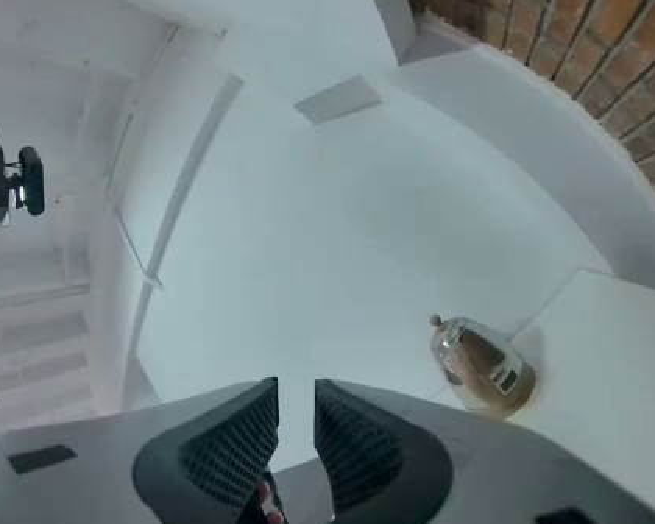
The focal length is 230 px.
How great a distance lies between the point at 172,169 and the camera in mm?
995

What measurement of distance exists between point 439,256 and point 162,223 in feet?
4.150

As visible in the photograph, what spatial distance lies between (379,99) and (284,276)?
25.28 inches

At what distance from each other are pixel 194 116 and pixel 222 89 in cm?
20.2

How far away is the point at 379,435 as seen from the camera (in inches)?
2.68

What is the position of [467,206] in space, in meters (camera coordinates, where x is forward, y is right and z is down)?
(0.569, 0.361, -0.140)

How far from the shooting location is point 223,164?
3.000 feet

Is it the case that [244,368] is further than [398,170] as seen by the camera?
Yes

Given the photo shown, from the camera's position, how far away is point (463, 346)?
1.321 feet

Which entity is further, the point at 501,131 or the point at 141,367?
the point at 141,367

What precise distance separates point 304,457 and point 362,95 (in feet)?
4.453

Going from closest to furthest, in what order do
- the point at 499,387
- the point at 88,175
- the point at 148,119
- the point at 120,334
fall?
the point at 499,387 → the point at 148,119 → the point at 88,175 → the point at 120,334

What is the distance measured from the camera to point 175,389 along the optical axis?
129.8 centimetres

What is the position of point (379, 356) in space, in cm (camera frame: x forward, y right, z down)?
(70.1, 16.4, 28.8)

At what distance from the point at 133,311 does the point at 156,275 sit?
1.439 feet

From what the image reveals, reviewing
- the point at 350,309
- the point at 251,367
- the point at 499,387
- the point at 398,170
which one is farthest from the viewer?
the point at 251,367

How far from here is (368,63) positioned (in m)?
0.481

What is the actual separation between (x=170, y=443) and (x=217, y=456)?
0.021 meters

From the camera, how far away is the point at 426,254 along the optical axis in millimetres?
624

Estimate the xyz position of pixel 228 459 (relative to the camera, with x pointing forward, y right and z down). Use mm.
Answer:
(68, -35, 74)

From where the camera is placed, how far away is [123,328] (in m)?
1.504

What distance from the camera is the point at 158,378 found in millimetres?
1409

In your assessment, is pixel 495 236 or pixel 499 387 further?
pixel 495 236
